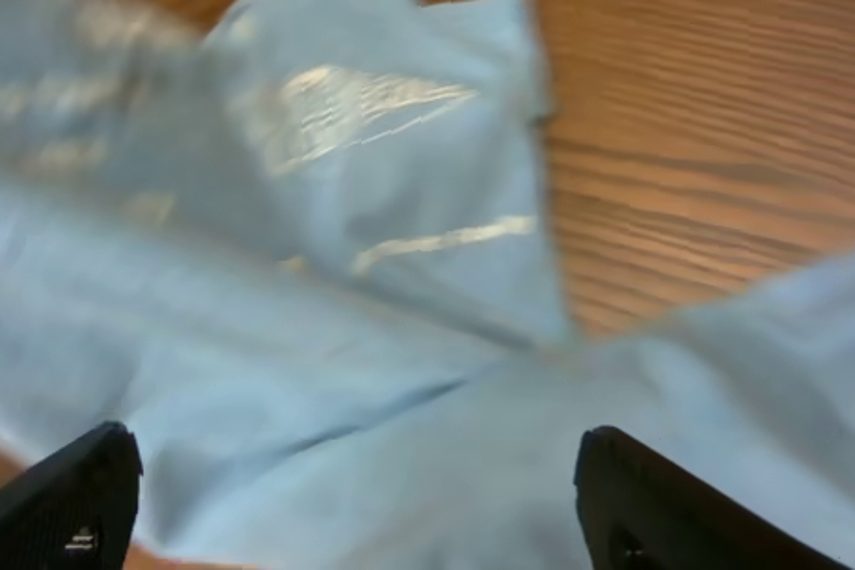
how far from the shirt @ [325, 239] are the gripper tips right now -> 196 millimetres.
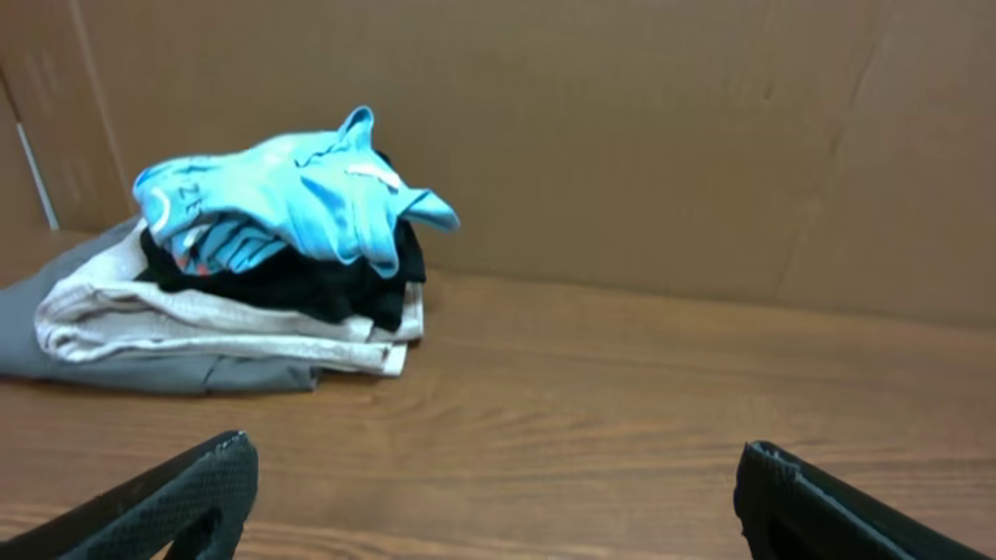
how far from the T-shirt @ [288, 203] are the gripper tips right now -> 337 millimetres.
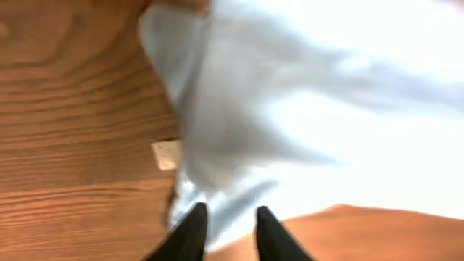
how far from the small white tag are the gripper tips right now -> 98 millimetres.
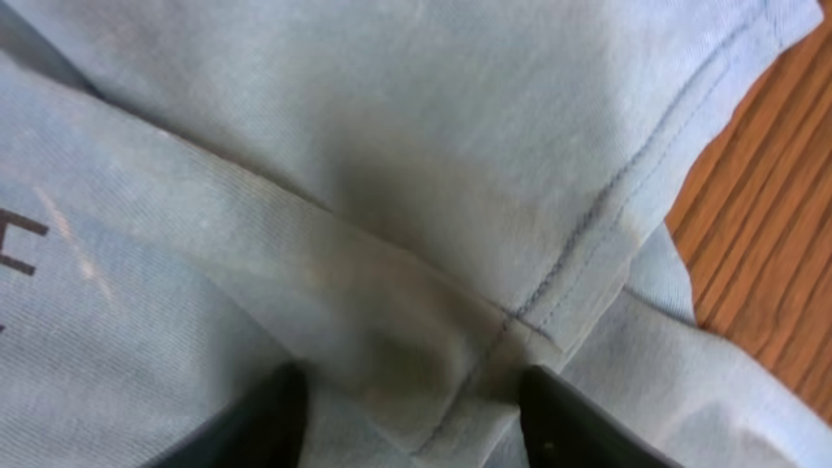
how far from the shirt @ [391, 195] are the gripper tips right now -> 44 millimetres.
